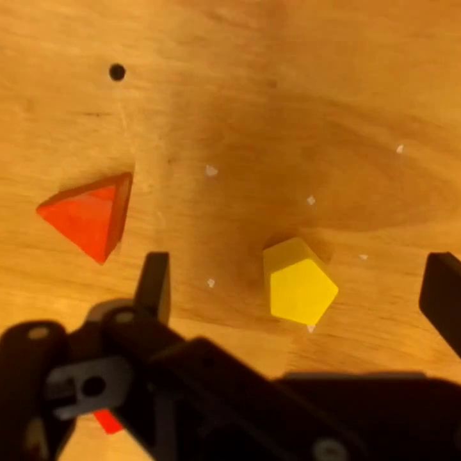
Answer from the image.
Estimate how far from the lens the yellow block seen at (301, 289) is. Roughly is fine.

About 0.28 m

Does the yellow block seen at (301, 289) measure wider than 0.05 m across? Answer yes or no.

No

What is the real-world size of the yellow block seen at (301, 289) at its longest? Roughly is fine.

About 0.05 m

